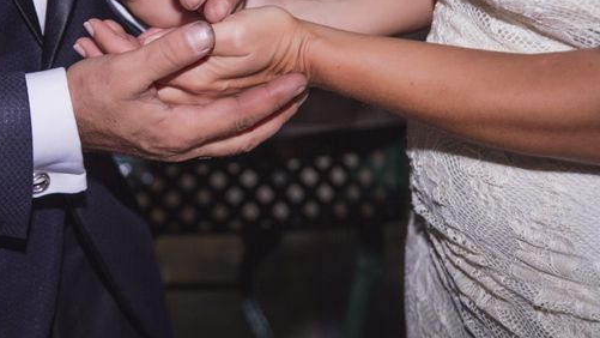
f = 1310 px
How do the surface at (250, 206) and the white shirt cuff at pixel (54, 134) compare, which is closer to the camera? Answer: white shirt cuff at pixel (54, 134)
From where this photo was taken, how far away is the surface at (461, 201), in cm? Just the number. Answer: 96.9
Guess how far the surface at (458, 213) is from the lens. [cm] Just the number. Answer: 97.1
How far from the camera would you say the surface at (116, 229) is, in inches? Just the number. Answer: 42.6
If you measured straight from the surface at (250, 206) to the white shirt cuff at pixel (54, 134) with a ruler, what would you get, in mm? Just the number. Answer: 510
